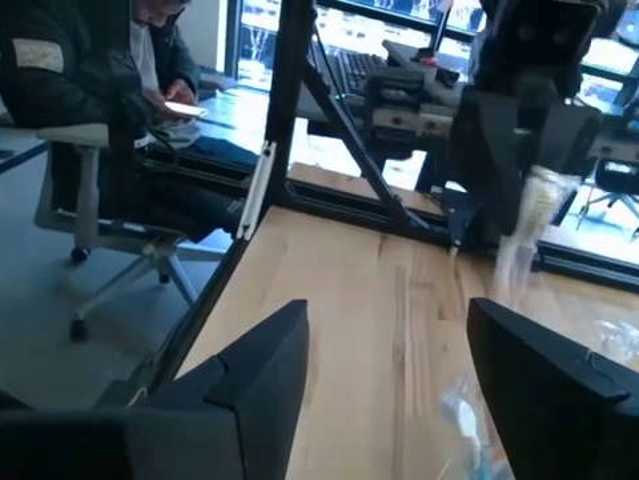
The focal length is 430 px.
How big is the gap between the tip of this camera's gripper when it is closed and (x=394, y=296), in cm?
47.8

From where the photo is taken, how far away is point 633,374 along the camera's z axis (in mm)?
63

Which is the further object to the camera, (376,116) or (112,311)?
(112,311)

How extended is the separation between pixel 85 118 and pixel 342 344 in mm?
879

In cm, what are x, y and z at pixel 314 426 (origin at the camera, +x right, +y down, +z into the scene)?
(-0.3, 17.3, 40.2)

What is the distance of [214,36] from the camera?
351.7 cm

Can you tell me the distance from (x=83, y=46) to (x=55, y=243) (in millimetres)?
956

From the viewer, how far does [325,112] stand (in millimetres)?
623

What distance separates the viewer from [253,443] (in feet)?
0.211

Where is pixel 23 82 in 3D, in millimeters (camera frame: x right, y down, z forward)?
(-645, -345, 986)

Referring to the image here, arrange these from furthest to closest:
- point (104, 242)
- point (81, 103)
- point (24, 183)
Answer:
point (24, 183)
point (104, 242)
point (81, 103)

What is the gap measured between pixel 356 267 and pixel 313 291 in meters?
0.088

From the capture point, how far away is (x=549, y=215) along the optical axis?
0.195 m

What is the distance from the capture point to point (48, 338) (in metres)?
1.374

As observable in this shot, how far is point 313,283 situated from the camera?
56.7cm

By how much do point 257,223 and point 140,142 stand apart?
0.237m

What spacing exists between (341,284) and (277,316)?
485mm

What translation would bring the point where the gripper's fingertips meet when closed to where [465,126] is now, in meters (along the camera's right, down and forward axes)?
(0.064, -0.084, 0.132)

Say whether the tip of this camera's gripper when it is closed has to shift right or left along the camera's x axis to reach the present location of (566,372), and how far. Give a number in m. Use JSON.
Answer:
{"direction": "right", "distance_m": 0.019}

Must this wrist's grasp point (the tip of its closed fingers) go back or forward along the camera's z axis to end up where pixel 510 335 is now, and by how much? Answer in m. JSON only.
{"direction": "back", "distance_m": 0.028}

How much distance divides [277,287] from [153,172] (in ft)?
1.079

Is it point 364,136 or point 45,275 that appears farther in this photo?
point 45,275

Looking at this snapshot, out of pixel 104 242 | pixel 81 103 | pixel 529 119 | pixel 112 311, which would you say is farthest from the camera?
pixel 112 311

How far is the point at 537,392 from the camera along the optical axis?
71 millimetres

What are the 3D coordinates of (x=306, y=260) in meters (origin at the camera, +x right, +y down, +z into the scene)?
(-0.016, 0.029, 0.605)

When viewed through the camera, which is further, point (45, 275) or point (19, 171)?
point (19, 171)

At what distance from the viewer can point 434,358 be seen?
1.627 feet
